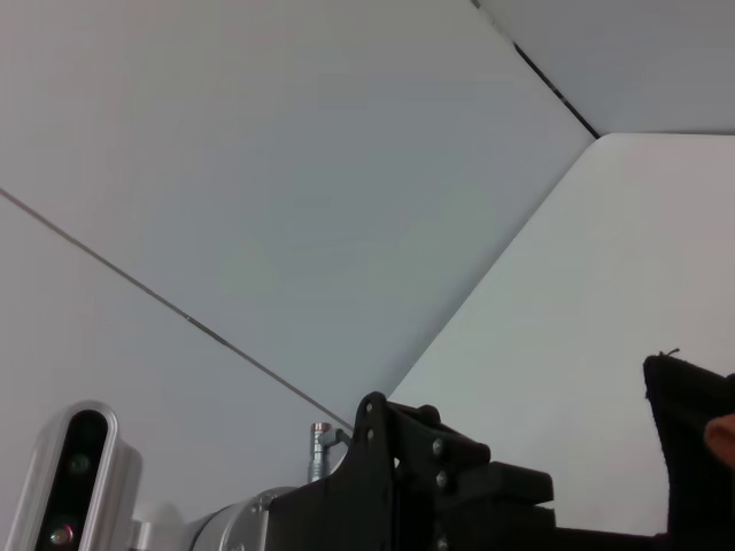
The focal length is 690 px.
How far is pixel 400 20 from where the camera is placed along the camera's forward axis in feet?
2.038

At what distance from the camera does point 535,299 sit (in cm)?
60.2

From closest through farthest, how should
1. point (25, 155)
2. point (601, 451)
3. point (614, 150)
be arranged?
point (601, 451)
point (25, 155)
point (614, 150)

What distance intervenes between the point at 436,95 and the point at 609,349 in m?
0.291

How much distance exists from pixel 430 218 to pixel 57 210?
330mm

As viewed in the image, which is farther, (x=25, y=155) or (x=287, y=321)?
(x=287, y=321)

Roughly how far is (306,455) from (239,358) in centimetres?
12.8

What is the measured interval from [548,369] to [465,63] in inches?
11.72

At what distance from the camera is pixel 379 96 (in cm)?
63.3

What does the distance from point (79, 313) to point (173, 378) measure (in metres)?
0.100

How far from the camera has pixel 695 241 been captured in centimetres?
49.5

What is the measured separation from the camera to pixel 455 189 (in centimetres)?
68.1

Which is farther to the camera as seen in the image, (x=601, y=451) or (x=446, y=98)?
(x=446, y=98)

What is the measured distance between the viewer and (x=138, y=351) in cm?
61.9

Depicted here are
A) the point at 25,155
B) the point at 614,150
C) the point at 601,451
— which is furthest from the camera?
the point at 614,150

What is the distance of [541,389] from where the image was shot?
52.6 centimetres

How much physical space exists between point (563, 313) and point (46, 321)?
427 millimetres

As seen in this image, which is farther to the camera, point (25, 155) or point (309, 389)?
point (309, 389)

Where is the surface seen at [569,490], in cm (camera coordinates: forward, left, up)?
(44.8, -12.4, -13.7)

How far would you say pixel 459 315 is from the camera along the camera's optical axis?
2.246 ft

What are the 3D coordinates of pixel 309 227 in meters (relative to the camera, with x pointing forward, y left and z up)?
(0.644, 0.061, 0.046)

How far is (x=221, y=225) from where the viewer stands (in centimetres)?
61.7

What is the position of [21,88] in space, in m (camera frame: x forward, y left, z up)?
(0.542, 0.273, 0.146)
